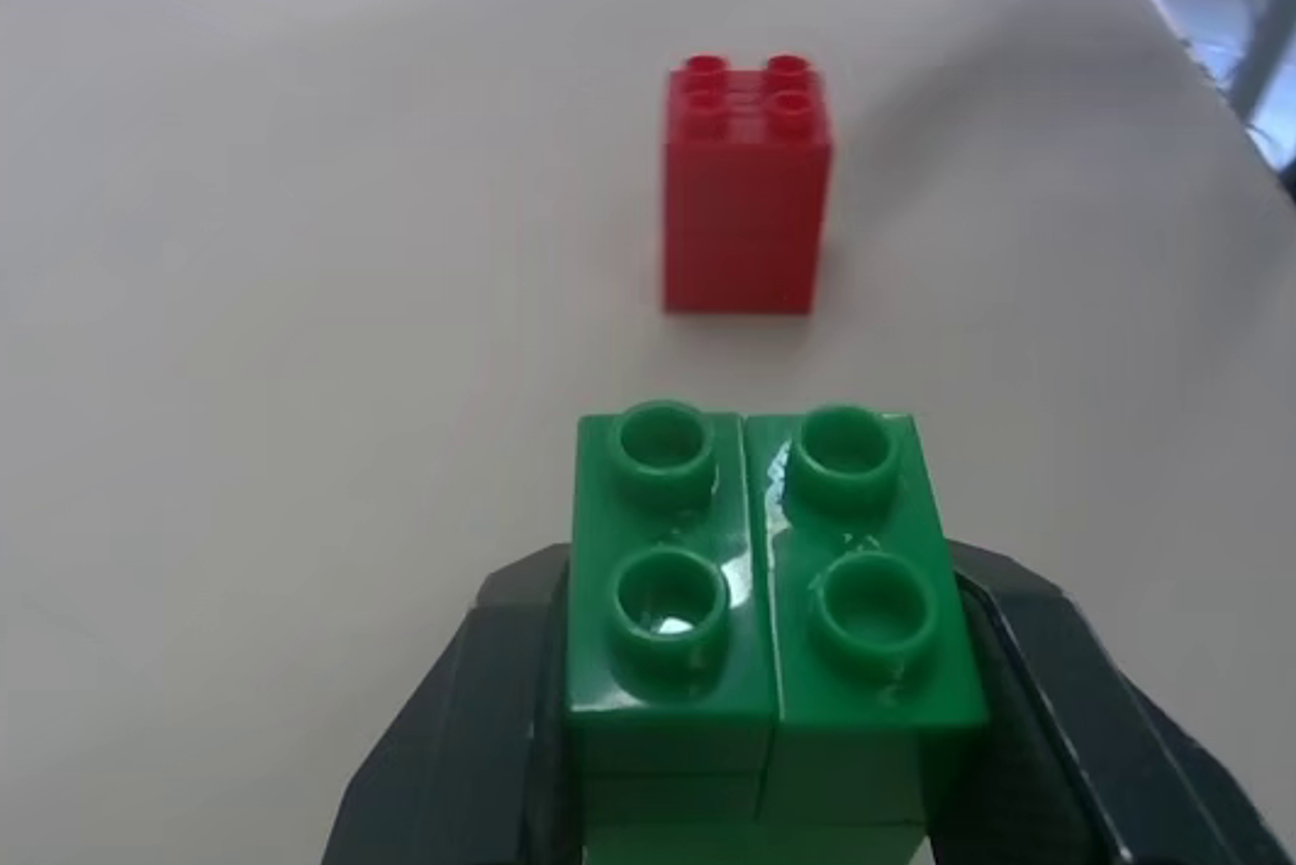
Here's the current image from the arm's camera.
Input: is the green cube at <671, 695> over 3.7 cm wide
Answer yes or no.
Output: No
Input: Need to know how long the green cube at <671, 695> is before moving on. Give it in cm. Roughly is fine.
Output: About 3 cm
